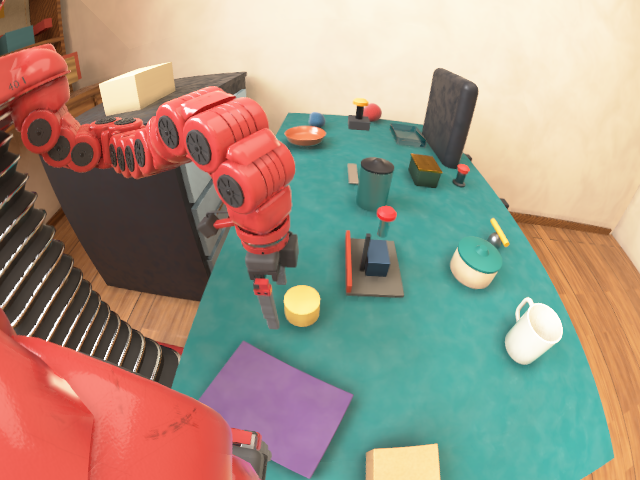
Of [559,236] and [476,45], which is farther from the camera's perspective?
[559,236]

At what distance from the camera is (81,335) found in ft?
2.003

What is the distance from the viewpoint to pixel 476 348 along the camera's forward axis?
0.500m

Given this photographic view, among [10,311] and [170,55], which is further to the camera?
[170,55]

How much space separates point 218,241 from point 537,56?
2435 millimetres

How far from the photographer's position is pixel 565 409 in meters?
0.361

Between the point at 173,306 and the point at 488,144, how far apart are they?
2.412 metres

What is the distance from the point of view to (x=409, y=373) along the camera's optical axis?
1.532 feet

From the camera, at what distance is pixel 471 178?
1059 mm

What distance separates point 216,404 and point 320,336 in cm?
23.5

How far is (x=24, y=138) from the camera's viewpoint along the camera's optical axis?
0.299 metres

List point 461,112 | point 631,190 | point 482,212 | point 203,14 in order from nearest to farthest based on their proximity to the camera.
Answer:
point 482,212 → point 461,112 → point 203,14 → point 631,190

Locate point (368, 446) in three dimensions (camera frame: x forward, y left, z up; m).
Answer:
(0.367, -0.078, -0.334)

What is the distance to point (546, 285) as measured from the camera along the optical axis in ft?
2.053

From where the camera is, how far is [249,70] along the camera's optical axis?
5.152 ft

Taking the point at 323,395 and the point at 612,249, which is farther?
the point at 612,249

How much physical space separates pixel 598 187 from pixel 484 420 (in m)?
3.064

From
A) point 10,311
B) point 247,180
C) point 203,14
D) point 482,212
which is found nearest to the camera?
point 247,180

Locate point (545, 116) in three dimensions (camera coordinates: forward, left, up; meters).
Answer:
(1.545, -1.748, 0.957)

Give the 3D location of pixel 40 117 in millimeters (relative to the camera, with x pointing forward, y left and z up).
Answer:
(305, 525, 230)

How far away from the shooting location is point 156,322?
53.02 inches

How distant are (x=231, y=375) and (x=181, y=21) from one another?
2030 millimetres

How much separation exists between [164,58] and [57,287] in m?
1.719
